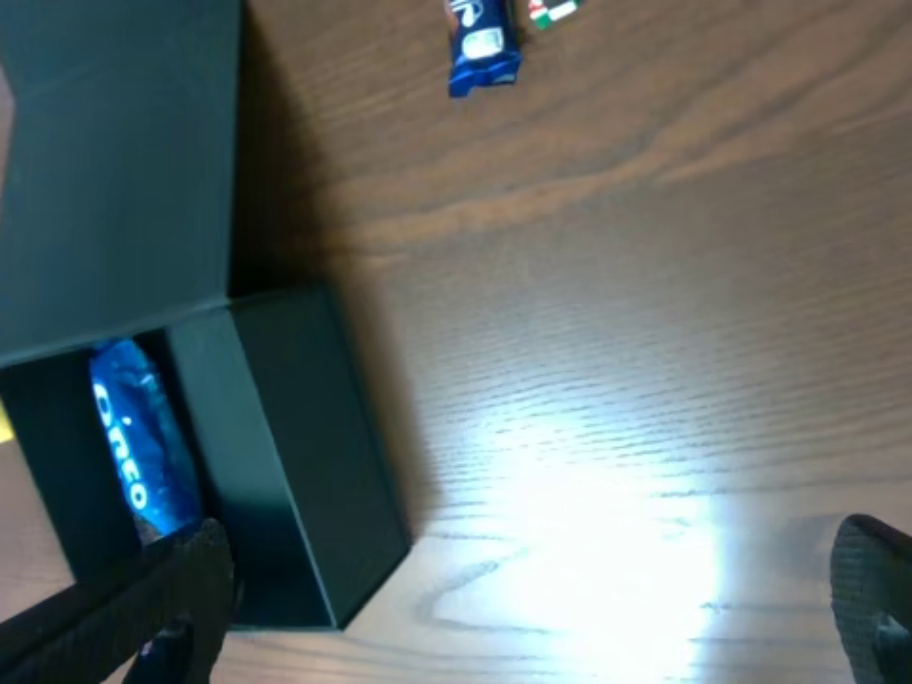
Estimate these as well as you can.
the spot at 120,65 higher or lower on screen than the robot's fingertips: higher
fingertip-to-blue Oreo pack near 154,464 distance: 39 cm
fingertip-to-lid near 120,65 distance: 42 cm
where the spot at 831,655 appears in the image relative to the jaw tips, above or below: below
